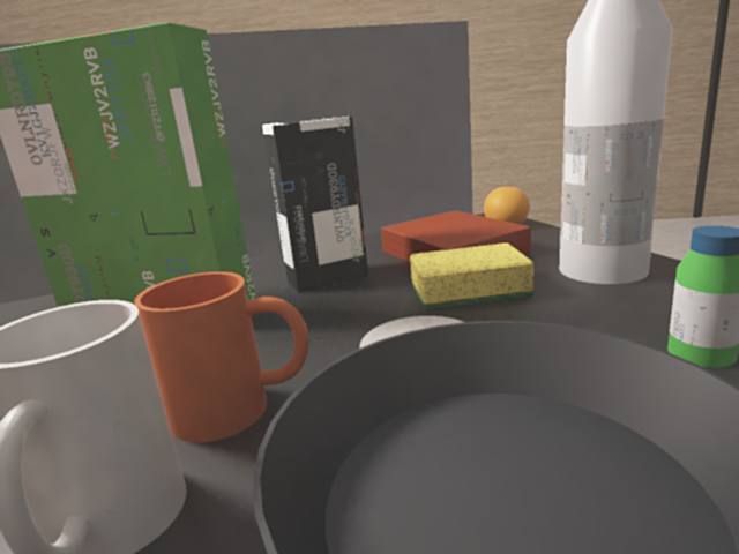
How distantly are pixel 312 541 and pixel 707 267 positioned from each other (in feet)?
0.981

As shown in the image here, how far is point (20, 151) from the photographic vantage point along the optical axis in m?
0.469

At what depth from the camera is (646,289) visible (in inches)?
18.93

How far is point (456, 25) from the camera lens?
0.837 meters

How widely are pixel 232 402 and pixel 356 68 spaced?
2.095ft

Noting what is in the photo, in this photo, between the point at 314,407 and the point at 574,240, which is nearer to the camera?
the point at 314,407

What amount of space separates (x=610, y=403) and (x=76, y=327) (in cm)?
30.8

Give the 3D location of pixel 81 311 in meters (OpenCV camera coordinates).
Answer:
(-0.153, 0.018, 0.264)

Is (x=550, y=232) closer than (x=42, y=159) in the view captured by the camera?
No

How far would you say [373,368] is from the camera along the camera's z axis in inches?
12.69

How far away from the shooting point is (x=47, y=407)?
0.682 ft

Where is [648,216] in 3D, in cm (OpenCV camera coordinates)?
(27.2, -5.9, 48.3)

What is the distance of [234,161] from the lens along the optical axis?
0.773 m

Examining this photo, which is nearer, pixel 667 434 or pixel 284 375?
pixel 667 434

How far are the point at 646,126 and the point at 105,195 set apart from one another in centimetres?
50.0

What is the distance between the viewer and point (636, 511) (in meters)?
0.232

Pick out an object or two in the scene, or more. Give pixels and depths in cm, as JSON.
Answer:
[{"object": "mug", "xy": [83, 434], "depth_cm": 21.7}, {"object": "bottle", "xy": [708, 299], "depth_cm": 33.1}, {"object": "box", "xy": [318, 201], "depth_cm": 54.1}]

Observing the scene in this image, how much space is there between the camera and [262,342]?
451 millimetres
